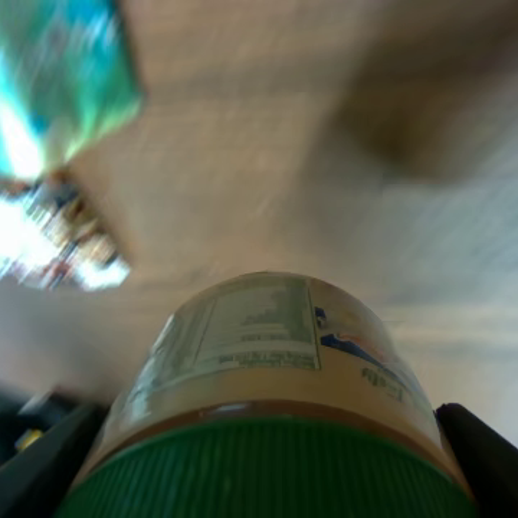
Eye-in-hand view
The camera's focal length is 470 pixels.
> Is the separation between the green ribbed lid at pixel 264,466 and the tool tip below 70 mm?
yes
